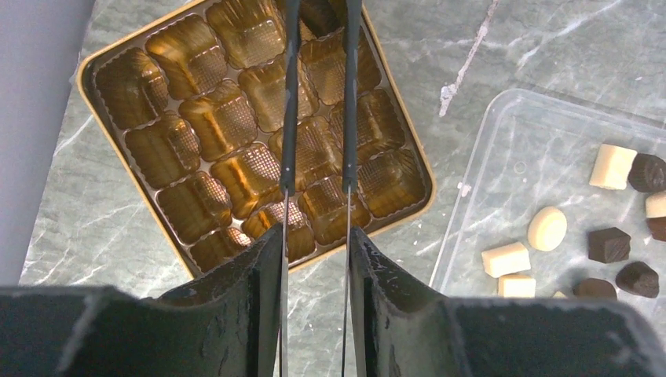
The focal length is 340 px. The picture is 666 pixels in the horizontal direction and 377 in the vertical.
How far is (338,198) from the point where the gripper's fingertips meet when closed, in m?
0.126

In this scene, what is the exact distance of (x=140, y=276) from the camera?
0.291 meters

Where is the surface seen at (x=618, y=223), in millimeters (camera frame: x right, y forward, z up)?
(257, 301, -29)

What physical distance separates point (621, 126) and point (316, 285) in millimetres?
294

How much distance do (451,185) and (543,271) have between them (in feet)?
0.397

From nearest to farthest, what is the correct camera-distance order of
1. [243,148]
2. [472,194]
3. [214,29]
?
[214,29], [243,148], [472,194]

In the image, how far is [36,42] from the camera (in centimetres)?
24.2

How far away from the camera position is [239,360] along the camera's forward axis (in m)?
0.070

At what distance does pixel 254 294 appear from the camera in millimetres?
83

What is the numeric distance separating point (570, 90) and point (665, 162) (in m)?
0.099

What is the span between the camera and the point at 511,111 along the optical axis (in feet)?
0.912

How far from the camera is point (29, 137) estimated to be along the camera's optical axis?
265mm

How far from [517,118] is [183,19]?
0.258 m

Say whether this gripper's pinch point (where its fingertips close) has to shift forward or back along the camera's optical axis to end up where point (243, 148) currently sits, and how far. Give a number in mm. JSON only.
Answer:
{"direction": "forward", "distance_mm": 106}

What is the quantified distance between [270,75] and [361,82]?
70mm

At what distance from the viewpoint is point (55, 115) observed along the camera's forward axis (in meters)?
0.276

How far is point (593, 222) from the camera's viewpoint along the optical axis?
0.982 ft

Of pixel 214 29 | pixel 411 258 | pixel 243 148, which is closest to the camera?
pixel 214 29

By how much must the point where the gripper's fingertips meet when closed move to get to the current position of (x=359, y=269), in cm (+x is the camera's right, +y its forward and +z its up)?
(1.4, -5.3, -0.5)

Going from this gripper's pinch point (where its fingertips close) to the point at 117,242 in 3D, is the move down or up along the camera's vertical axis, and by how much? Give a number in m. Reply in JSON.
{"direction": "down", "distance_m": 0.026}

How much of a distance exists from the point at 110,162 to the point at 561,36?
1.236ft

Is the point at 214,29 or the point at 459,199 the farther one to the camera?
the point at 459,199

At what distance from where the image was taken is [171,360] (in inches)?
1.90

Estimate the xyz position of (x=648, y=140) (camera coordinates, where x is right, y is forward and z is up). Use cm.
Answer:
(27.1, 28.7, 4.3)

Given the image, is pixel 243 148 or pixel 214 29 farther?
pixel 243 148

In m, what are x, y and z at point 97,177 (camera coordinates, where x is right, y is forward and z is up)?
(-0.191, 0.274, 0.011)

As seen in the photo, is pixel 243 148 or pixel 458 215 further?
pixel 458 215
